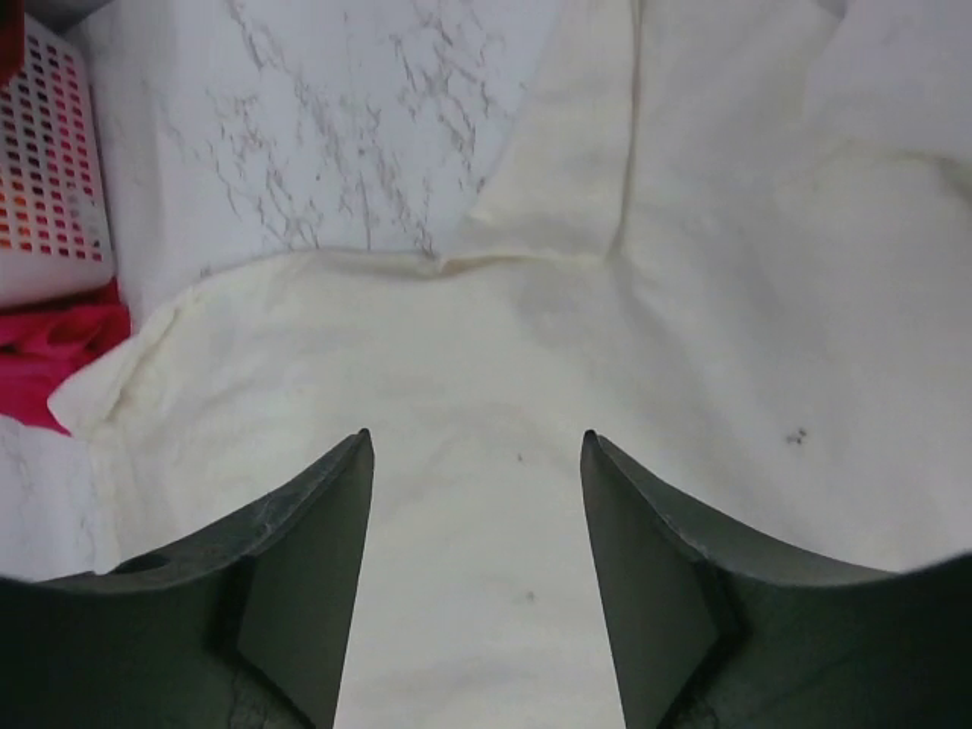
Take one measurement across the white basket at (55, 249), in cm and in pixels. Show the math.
Physical size ≈ 19.9 cm
Edges: (56, 37), (56, 295)
Size in pixels = 295 − 37 = 258 px
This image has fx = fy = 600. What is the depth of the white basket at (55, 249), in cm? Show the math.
Distance from the camera = focal length × physical size / size in pixels = 600 × 19.9 / 258 = 46.3 cm
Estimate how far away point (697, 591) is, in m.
0.069
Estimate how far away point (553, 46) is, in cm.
29.2
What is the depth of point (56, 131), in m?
0.437
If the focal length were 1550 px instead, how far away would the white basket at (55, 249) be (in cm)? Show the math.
Distance from the camera = focal length × physical size / size in pixels = 1550 × 19.9 / 258 = 119.6 cm
